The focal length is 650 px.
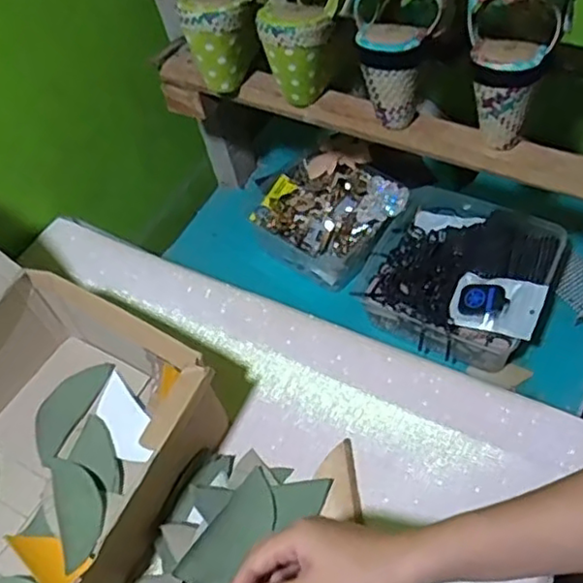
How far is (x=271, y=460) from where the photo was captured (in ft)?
1.883

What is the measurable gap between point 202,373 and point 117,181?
430mm

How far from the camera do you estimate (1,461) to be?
0.604 metres

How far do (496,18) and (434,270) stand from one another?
264mm

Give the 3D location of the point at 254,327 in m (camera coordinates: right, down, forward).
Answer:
(-0.035, 0.036, 0.642)

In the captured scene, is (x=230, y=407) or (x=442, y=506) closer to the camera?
(x=442, y=506)

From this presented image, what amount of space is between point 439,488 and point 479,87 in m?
0.333

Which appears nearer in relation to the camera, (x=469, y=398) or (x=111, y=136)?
(x=469, y=398)

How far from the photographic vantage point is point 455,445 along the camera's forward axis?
1.789ft

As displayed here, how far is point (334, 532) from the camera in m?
0.398

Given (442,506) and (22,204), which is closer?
(442,506)

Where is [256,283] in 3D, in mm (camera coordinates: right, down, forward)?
(-43, -9, 834)

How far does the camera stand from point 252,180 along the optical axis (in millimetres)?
941

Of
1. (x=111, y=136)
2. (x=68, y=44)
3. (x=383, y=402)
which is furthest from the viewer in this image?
(x=111, y=136)

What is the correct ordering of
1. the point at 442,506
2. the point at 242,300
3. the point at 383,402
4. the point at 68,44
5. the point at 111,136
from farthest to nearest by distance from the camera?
the point at 111,136 → the point at 68,44 → the point at 242,300 → the point at 383,402 → the point at 442,506

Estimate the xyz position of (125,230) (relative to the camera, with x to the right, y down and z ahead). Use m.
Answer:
(-0.213, -0.078, 0.885)

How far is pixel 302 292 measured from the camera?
31.98 inches

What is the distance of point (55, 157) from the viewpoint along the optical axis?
76.9cm

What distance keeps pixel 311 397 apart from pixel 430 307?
196 millimetres

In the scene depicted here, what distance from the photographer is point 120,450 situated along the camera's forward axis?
0.588 metres

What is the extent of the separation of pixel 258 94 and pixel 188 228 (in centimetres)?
28.4

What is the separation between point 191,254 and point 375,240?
250mm

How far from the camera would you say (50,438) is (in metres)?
0.609
